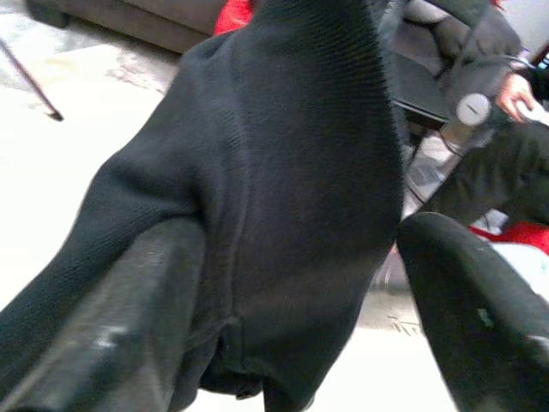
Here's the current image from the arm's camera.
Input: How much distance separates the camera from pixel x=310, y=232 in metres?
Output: About 0.10 m.
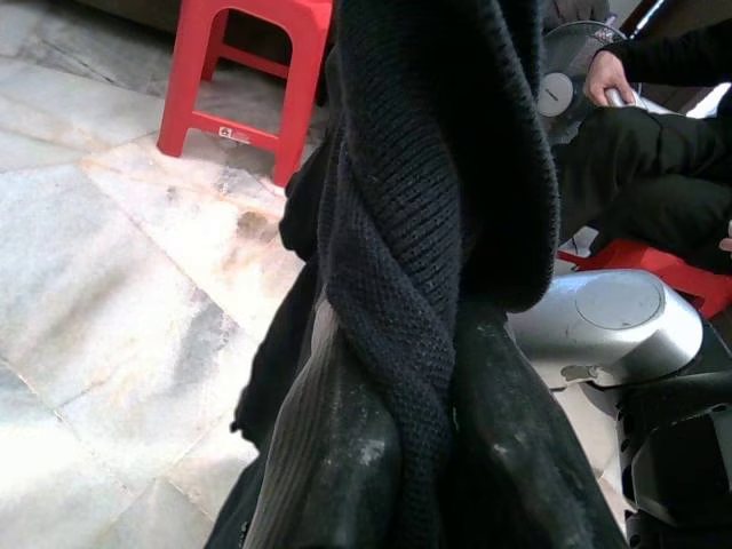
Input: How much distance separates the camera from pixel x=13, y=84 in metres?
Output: About 1.03 m.
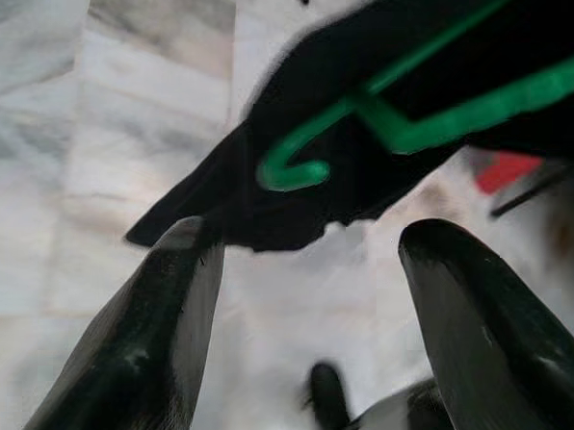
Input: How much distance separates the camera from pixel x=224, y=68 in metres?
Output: About 0.85 m.
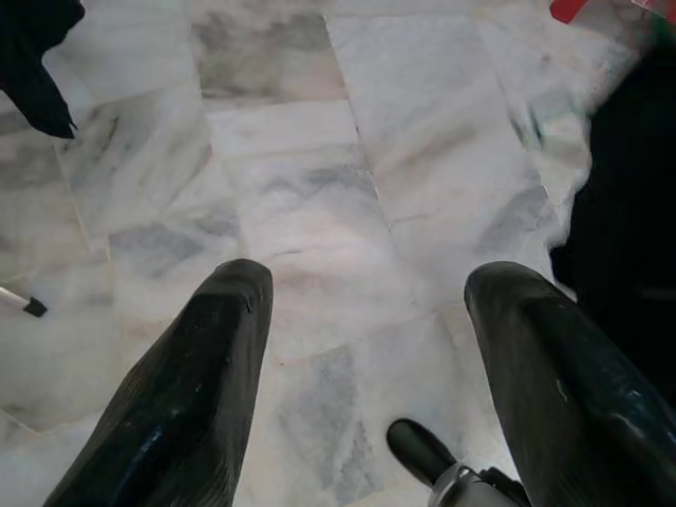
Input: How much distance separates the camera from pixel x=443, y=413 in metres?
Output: About 0.71 m.
